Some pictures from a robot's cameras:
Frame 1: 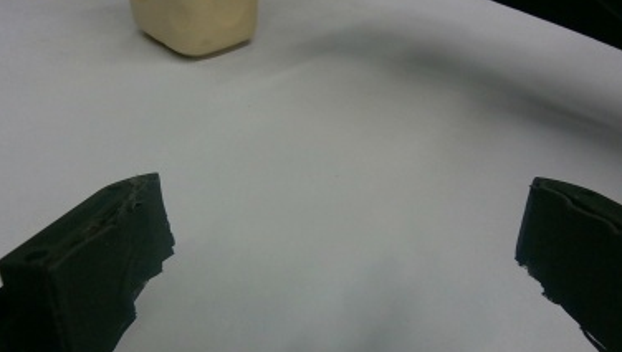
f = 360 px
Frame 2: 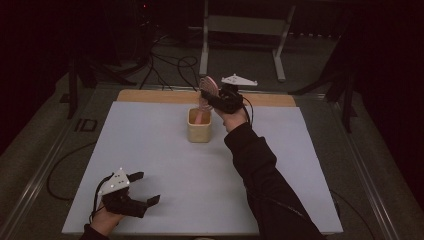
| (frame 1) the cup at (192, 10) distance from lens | 254 millimetres. |
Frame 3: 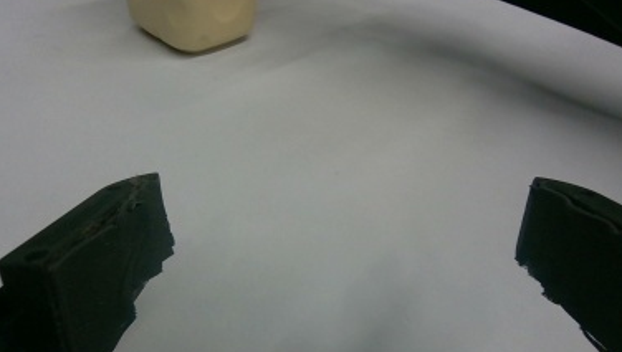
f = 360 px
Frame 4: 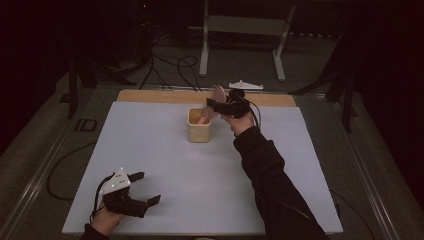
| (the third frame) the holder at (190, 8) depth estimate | 252 millimetres. |
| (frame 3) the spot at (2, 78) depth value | 226 millimetres. |
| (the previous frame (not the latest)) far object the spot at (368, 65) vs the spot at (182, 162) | The spot at (368, 65). |
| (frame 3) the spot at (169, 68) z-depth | 265 millimetres. |
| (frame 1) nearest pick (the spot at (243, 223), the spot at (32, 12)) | The spot at (243, 223). |
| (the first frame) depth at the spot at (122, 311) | 68 millimetres. |
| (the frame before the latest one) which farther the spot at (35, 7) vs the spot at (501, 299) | The spot at (35, 7). |
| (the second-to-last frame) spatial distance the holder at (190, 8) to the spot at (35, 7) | 154 millimetres. |
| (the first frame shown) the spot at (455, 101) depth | 307 millimetres. |
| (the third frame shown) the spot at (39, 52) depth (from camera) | 253 millimetres. |
